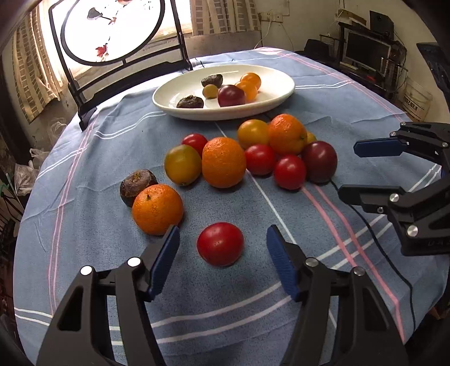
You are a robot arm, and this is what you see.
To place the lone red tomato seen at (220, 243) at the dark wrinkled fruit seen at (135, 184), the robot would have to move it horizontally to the left in the image.
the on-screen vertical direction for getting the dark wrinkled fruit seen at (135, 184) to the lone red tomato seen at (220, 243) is down
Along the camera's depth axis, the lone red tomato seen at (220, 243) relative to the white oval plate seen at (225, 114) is closer.
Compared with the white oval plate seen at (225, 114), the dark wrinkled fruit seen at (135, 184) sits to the left in the photo.
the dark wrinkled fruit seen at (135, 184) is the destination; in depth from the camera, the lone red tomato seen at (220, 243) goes farther
